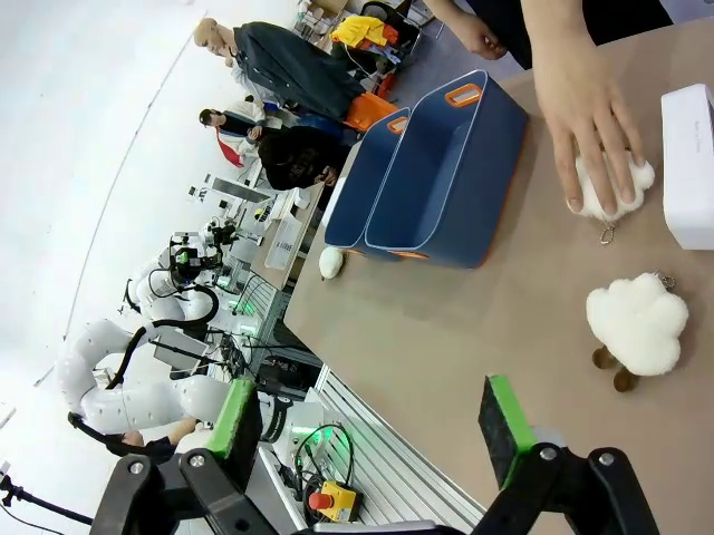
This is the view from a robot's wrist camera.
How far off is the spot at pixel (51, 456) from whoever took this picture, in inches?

122

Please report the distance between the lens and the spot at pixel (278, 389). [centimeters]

223

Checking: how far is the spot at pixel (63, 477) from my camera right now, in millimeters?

3014

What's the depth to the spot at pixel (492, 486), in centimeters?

37

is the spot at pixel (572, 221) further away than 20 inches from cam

no

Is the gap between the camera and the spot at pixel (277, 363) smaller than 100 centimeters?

no

